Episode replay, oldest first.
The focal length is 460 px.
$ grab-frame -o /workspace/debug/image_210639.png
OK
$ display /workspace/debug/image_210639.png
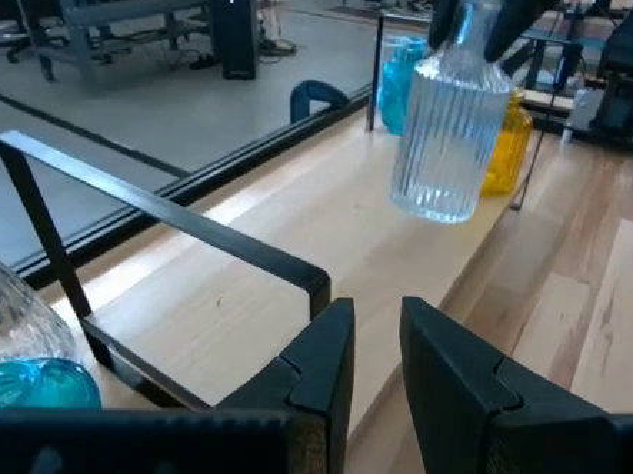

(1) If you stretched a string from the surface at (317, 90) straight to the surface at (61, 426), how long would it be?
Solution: 735 millimetres
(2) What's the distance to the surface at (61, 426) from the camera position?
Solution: 35 millimetres
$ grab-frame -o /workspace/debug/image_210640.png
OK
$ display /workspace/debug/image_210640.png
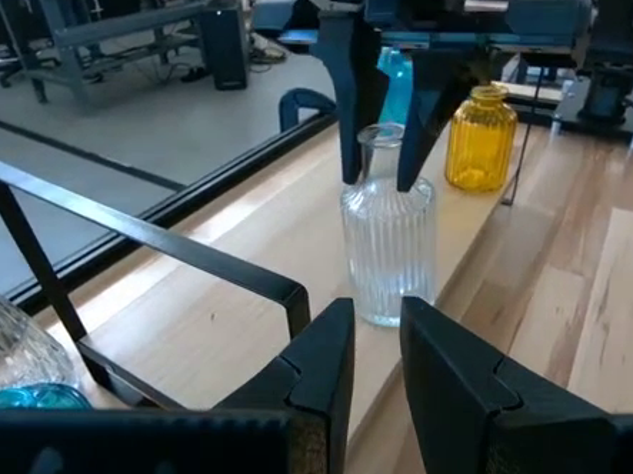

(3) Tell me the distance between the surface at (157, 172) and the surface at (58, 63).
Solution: 2046 millimetres
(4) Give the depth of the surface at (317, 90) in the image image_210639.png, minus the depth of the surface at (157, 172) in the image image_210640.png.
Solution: -1859 millimetres
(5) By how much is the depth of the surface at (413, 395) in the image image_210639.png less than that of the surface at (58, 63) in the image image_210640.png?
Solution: 3751 millimetres
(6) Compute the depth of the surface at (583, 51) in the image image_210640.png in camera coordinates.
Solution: 209 millimetres
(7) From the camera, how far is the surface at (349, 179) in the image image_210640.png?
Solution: 269 millimetres
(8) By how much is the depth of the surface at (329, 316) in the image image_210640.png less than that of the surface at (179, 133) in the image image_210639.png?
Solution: 2762 millimetres
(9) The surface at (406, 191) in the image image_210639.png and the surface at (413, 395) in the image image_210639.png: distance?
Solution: 215 millimetres
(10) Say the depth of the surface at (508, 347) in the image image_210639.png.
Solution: 353 millimetres
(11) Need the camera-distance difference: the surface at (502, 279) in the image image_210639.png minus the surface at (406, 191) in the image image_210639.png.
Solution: 127 millimetres
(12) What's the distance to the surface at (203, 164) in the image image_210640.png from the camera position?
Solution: 2631 millimetres
